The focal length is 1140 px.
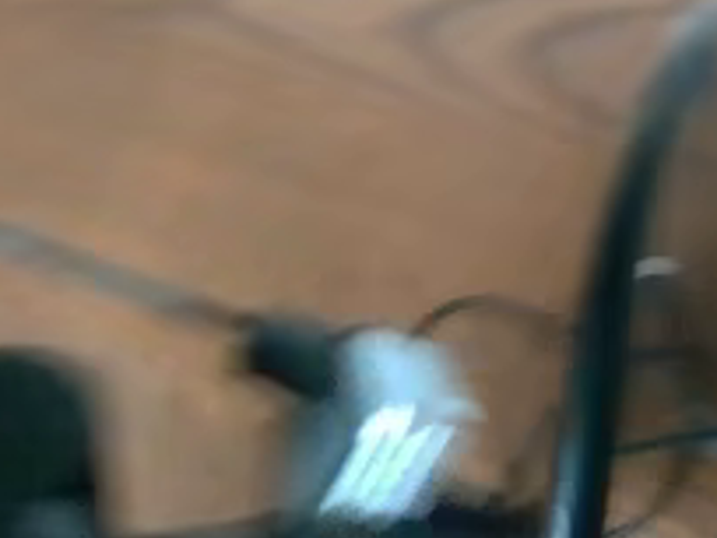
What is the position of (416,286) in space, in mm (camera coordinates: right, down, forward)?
(33, 10, 609)

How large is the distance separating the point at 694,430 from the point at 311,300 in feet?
0.800

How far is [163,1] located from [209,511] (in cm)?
36.5

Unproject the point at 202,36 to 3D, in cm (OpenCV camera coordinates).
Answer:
(-9.9, -15.2, 78.5)

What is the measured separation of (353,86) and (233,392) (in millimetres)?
191

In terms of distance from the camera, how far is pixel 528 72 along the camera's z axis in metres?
0.610

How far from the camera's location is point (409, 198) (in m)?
0.632

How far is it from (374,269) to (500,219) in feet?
0.262

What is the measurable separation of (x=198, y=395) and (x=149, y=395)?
0.132ft

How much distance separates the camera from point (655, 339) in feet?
1.687

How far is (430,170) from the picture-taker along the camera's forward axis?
62.9 centimetres

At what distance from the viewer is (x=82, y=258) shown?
78.5 centimetres

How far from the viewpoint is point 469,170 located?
612 mm

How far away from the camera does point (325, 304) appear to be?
643mm

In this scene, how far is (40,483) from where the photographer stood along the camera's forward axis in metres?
0.298

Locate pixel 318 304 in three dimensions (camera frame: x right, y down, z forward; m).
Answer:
(-0.020, 0.020, 0.647)

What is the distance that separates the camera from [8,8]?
3.080 ft
